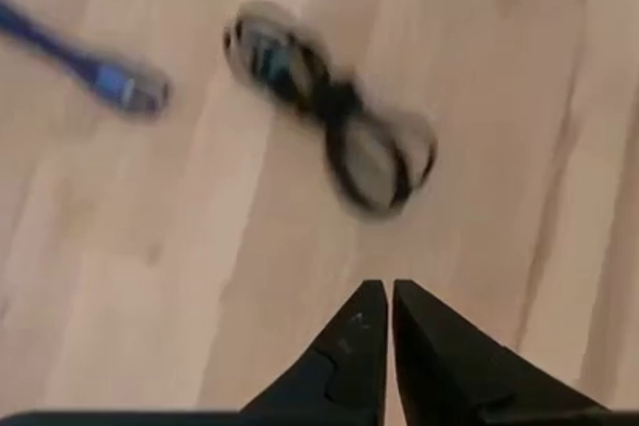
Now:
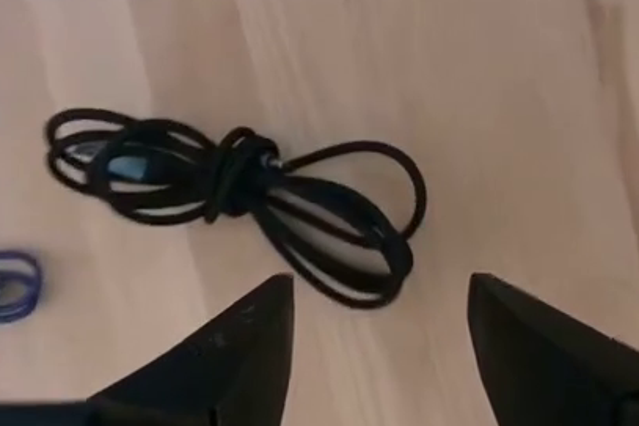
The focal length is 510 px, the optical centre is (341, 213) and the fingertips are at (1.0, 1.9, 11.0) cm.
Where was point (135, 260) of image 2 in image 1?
[232, 114]
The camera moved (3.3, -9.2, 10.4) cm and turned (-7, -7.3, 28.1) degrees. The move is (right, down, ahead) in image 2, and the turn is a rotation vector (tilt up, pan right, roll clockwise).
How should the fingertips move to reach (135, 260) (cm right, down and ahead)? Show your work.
Same point in image 1: (232, 114)
Lens distortion: small
Without the rotation = (232, 114) rotated by (7, 7.3, -28.1) degrees = (246, 102)
Shift in y = 102 - 260 = -158 px
Pixels from centre = 102 - 213 = -111 px
Depth = (focal length * move down - pixels from centre * move ahead) / shift = (510 * (-9.2) - (-111) * 10.4) / (-158) = (-4692 - (-1154.4)) / (-158) = -3537.6 / (-158) = 22.4 cm
Right of the camera = (x - centre x) * depth / focal length = (135 - 341) * 22.4 / 510 = -9.0 cm
Down from the camera = (y - centre y) * depth / focal length = (260 - 213) * 22.4 / 510 = 2.1 cm
From the fingertips = (right, down, depth) - fingertips = (-9.0, 2.1, 22.4) - (1.0, 1.9, 11.0) = (-10.0, 0.2, 11.4) cm
If I closed now, would that point be between the fingertips? no
